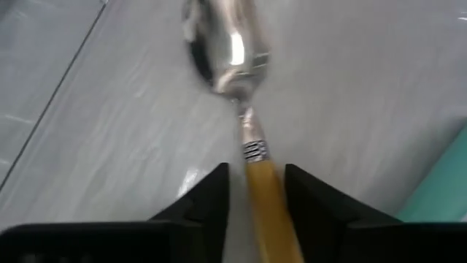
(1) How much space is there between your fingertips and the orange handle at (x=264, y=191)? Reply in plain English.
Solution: About 15 millimeters from the orange handle at (x=264, y=191).
